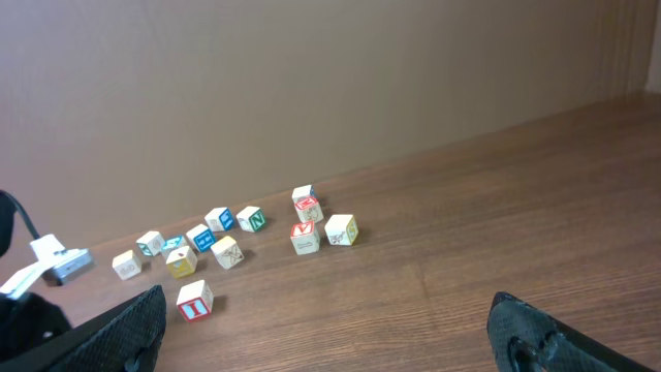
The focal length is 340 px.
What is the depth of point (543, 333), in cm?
7.1
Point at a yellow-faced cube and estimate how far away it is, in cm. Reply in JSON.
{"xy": [182, 259], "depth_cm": 47.5}
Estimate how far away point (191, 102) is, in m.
0.574
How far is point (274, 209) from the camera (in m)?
0.591
